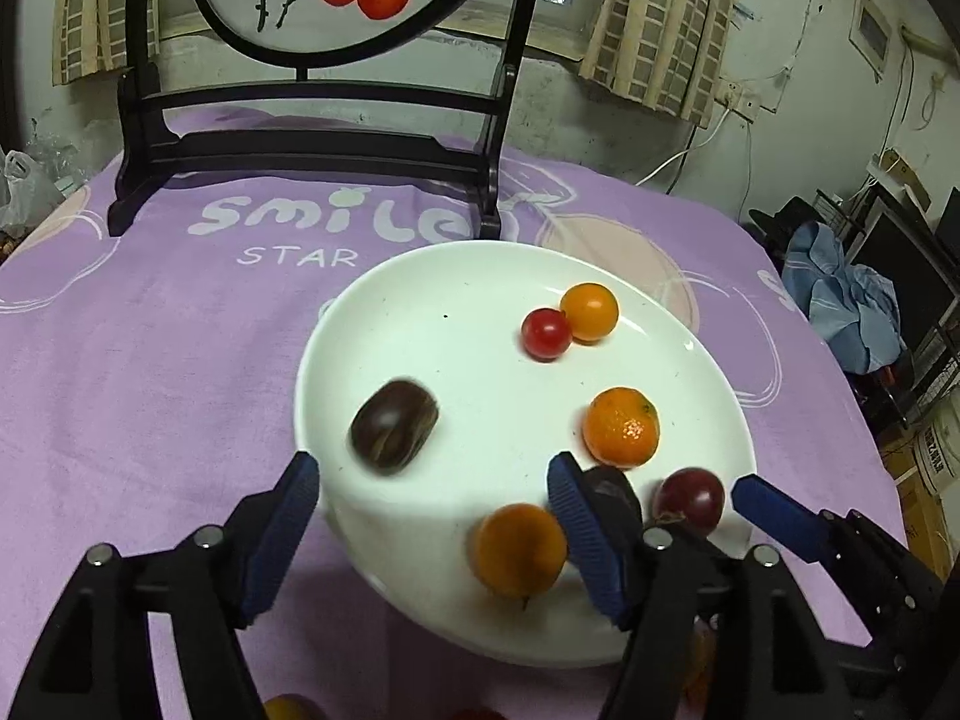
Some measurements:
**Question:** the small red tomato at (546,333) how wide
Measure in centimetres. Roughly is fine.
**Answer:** Maybe 3 centimetres.

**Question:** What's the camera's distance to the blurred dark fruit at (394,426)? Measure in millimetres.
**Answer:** Around 157 millimetres.

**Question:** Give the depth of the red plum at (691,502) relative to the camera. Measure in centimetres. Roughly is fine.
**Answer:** Looks like 15 centimetres.

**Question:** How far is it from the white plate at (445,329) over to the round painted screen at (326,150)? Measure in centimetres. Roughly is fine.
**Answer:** Straight line: 21 centimetres.

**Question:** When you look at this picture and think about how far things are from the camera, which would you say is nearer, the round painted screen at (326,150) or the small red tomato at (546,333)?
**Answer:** The small red tomato is closer.

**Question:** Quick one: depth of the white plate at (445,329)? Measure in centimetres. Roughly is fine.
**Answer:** Its depth is about 25 centimetres.

